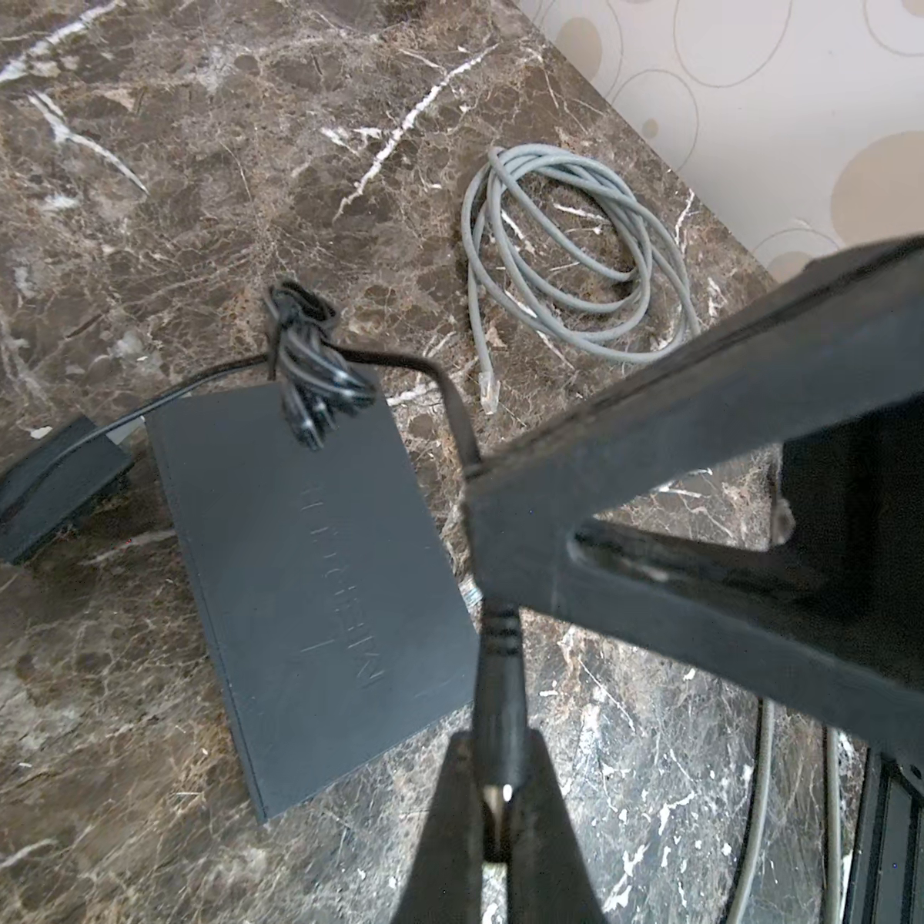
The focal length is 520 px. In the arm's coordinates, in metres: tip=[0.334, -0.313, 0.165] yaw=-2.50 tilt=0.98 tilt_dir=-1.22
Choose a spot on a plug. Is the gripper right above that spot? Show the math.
Plug: at (87, 479)
Where the gripper would land: (357, 749)
Error right in the image: about -0.111 m
Error up in the image: about 0.087 m
Image right, in the arm's axes = (cos(yaw), sin(yaw)) = (cos(-2.50), sin(-2.50)) = (-0.801, -0.598)
Image up, in the arm's axes = (-sin(yaw), cos(yaw)) = (0.598, -0.801)
Move = error right * image right + error up * image up = -0.111 * (-0.801, -0.598) + 0.087 * (0.598, -0.801) = (0.141, -0.003) m
New position = tip + move = (0.334, -0.313) + (0.141, -0.003) = (0.475, -0.316) m
Length of the move = sqrt(0.141^2 + (-0.003)^2) = 0.141 m
Lined up (within 0.02 m)? 0.141 >= 0.02, so no
